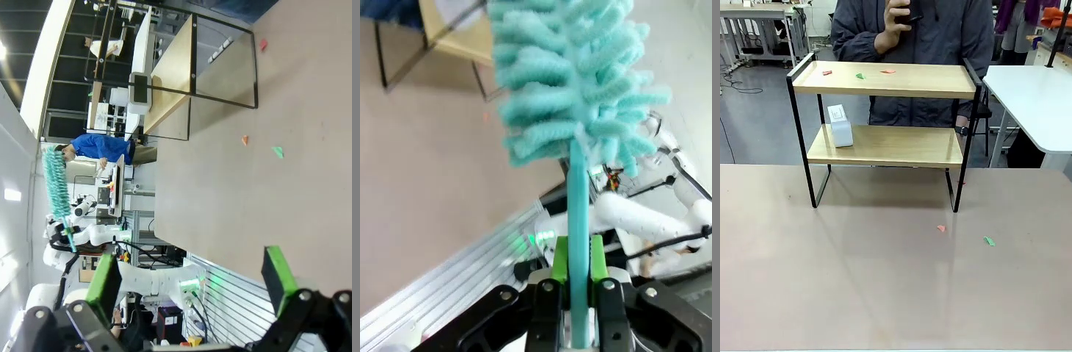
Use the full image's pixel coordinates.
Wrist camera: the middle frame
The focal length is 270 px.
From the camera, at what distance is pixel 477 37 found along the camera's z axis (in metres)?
0.586

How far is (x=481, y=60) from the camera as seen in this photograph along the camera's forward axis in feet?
1.951

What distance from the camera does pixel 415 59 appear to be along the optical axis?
610 millimetres

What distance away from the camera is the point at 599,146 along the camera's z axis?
0.101 metres

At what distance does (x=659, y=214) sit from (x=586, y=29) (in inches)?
34.85

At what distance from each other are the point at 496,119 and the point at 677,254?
7.295 feet

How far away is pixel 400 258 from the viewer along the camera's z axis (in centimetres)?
42.0

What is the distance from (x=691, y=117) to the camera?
10.092 feet

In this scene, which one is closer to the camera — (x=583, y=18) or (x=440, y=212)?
(x=583, y=18)

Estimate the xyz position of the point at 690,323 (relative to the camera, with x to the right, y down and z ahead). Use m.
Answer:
(0.050, 0.048, 0.067)

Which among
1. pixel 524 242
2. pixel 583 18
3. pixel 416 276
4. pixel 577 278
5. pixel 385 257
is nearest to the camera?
pixel 583 18

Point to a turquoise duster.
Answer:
[568, 81]

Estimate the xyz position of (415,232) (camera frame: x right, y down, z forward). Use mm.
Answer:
(-234, 107, 471)

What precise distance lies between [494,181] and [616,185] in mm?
2000

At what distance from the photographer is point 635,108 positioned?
103 millimetres

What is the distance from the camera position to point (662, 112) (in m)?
3.252

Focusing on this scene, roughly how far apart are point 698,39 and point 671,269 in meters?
2.952

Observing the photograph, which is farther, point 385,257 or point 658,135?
point 658,135
